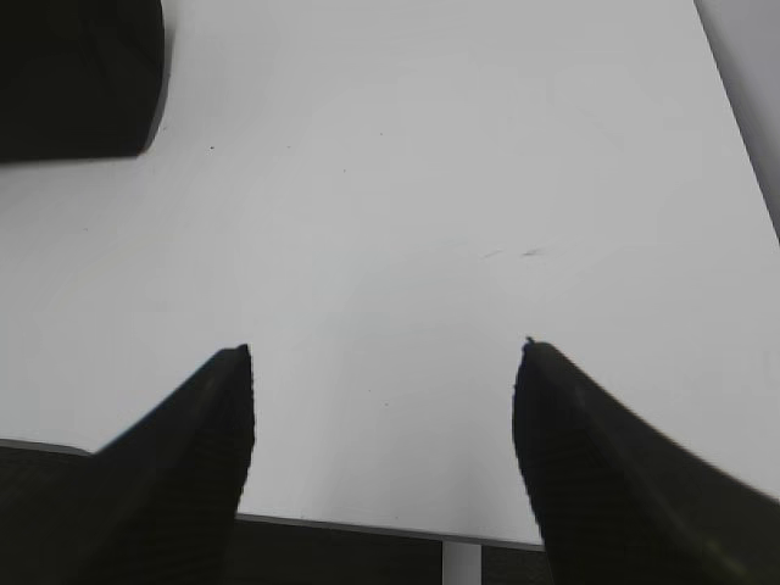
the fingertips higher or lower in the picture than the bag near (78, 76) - lower
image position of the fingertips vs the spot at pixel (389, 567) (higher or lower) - higher
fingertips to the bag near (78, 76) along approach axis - 31.2 cm
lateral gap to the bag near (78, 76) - left: 19.3 cm
